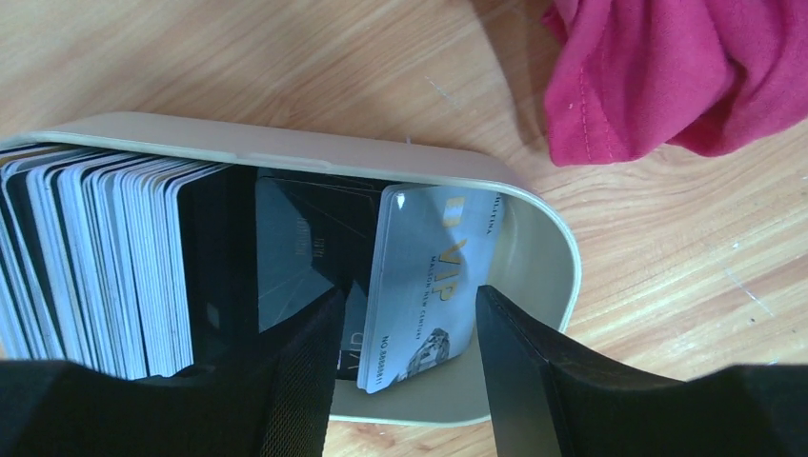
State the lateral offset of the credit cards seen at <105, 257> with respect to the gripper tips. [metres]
0.082 metres left.
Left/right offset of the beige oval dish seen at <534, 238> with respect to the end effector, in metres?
0.047 metres right.
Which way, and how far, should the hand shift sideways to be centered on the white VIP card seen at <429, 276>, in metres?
0.007 metres right.
